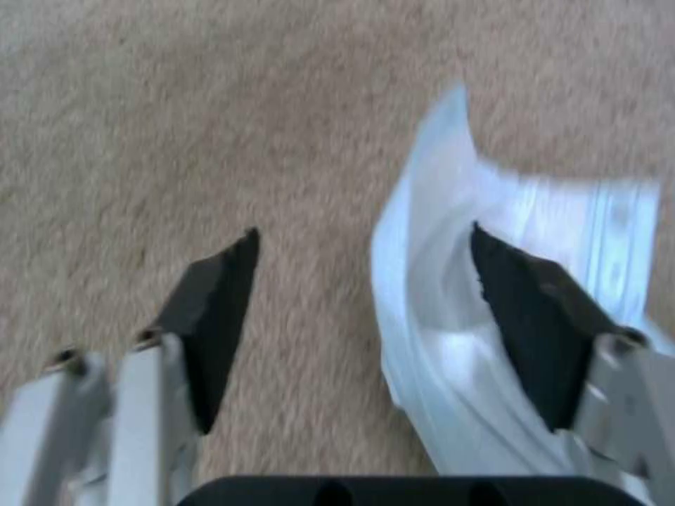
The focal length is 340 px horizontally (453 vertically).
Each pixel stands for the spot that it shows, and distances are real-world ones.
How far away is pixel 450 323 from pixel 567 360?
48 millimetres

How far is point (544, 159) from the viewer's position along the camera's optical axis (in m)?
0.15

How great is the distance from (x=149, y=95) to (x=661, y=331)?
272 millimetres

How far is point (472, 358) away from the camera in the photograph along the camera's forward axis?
11.7 cm

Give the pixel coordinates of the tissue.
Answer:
(436, 232)

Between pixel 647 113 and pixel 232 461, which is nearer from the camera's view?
pixel 232 461

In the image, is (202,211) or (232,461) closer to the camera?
(232,461)

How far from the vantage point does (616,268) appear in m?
0.12

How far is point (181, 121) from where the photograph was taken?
204 mm

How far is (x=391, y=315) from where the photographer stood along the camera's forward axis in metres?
0.12

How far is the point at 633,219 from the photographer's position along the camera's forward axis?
0.412 ft

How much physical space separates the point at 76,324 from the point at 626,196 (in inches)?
9.03

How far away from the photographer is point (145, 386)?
65 mm

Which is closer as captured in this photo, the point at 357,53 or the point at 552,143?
the point at 552,143

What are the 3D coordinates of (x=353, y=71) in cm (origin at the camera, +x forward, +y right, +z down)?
(20.3, 0.9, -8.0)

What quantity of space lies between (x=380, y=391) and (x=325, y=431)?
21 mm

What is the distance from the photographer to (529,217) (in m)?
0.14

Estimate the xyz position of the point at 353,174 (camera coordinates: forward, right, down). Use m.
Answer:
(0.167, 0.008, -0.028)
